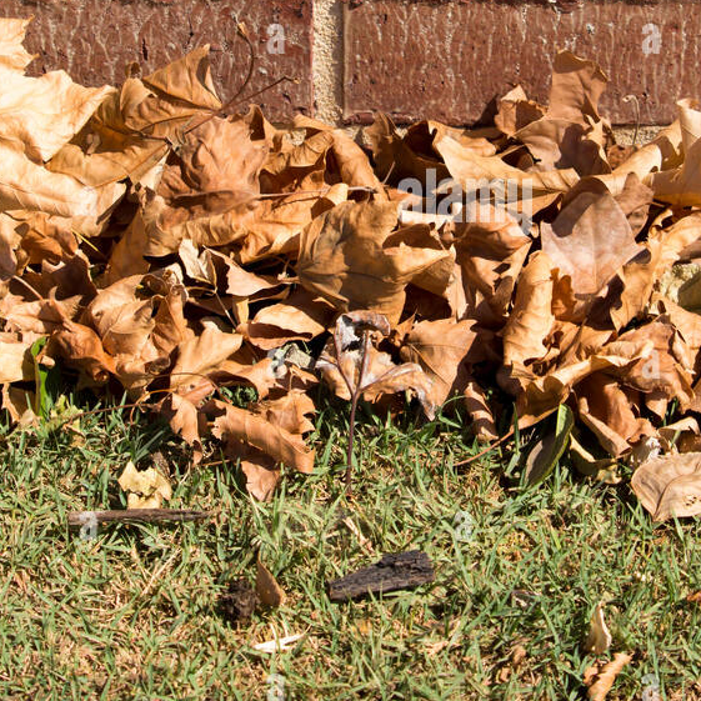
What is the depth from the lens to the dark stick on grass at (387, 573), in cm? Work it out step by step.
Opposite edges: (326, 585), (433, 565)
True size across the view ≈ 4.2 cm
Apparent size = √((433 - 326)² + (585 - 565)²) = 109 px
Focal length ≈ 2880 px
Depth = focal length × true size / apparent size = 2880 × 4.2 / 109 = 111.0 cm
